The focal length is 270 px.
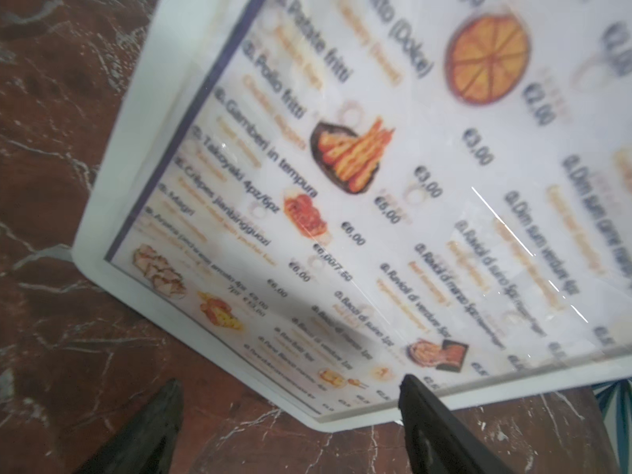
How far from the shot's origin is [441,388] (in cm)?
13.2

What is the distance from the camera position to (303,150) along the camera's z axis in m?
0.078

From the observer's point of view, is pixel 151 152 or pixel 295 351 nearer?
pixel 151 152

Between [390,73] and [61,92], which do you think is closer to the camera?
[390,73]

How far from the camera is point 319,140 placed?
76 millimetres

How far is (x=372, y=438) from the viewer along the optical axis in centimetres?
19.8

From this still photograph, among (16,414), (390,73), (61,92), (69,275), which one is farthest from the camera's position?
(61,92)

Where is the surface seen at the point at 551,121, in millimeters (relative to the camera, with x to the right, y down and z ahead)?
(51, -24, 63)

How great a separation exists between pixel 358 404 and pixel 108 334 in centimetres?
12.9

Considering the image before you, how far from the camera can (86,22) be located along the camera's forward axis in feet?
0.512

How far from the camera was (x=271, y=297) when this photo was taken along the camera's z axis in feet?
0.350

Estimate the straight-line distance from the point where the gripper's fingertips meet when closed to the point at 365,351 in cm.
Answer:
3.7

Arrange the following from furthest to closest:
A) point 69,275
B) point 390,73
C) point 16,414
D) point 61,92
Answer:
point 61,92
point 69,275
point 16,414
point 390,73

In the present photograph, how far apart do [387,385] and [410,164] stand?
99 millimetres

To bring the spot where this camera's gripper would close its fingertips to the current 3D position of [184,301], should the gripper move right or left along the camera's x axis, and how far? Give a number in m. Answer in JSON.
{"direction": "left", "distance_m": 0.051}

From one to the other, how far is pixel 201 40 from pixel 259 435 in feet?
0.566

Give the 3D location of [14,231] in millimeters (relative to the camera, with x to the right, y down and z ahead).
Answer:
(-135, -2, 106)

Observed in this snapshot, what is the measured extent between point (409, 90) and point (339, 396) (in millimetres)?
133

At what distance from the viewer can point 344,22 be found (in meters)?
0.062

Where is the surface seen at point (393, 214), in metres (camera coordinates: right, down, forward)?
(0.023, -0.006, 0.084)

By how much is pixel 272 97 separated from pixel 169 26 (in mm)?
29

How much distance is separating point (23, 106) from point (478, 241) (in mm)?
212

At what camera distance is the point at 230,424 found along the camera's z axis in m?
0.139

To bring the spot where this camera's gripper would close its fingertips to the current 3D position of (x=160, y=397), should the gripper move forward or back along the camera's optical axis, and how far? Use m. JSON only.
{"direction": "back", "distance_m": 0.018}

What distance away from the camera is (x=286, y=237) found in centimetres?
9.2

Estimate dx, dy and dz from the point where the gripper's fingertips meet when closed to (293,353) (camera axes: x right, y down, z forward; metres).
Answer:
(-0.002, 0.001, 0.030)

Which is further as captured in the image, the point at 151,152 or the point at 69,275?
the point at 69,275
